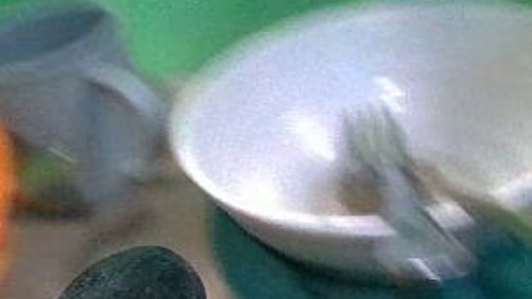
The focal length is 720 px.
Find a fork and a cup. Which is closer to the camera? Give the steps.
Fork: at (419, 252), depth ≈ 20.3 cm
Cup: at (46, 66), depth ≈ 29.1 cm
Depths: 20.3 < 29.1
Answer: fork
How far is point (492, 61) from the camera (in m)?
0.30
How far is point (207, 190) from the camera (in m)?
0.22
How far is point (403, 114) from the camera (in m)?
0.31
